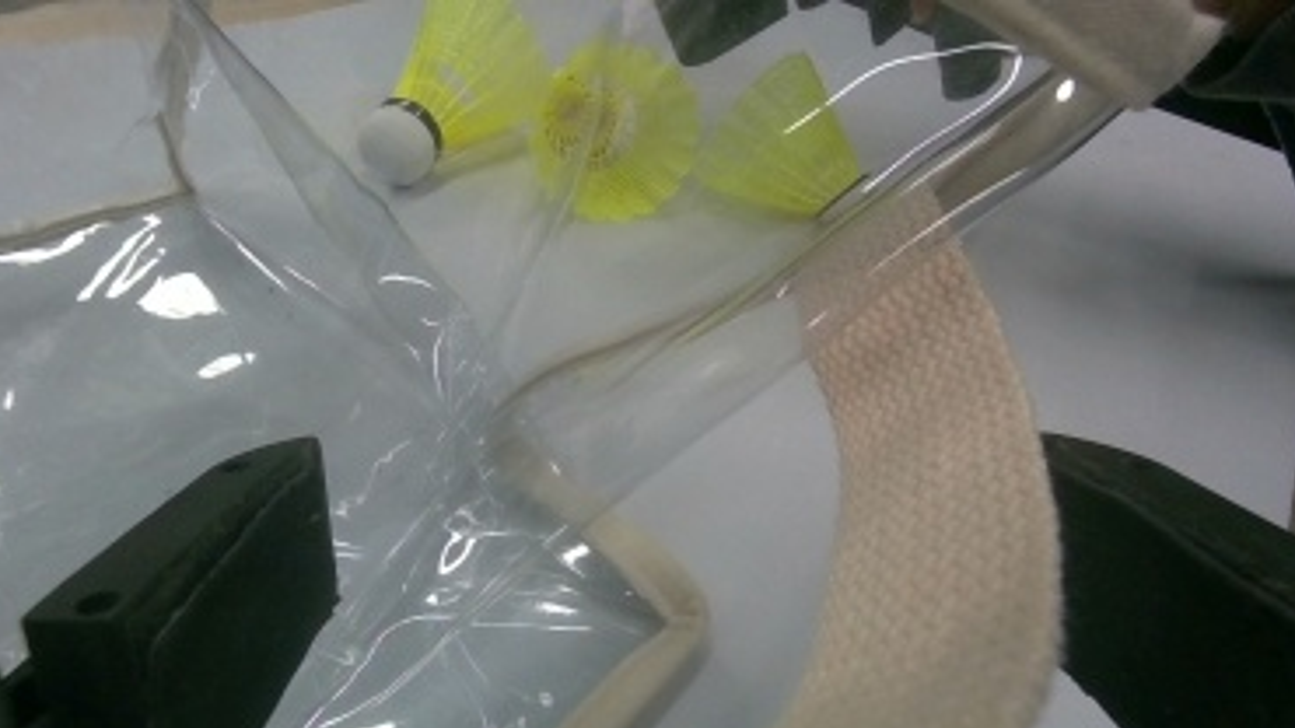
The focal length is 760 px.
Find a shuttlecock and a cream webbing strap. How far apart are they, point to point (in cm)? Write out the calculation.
Shuttlecock: pixel (470, 89), depth: about 29.7 cm
Cream webbing strap: pixel (939, 400), depth: about 8.9 cm
Offset in the image plane: about 15.5 cm
Depth offset = 29.7 - 8.9 = 20.8 cm
Total distance = sqrt(offset in the image plane^2 + depth offset^2) = sqrt(15.5^2 + 20.8^2) = 25.9 cm
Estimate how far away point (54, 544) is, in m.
0.166
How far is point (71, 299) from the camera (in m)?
0.224
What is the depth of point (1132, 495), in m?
0.073
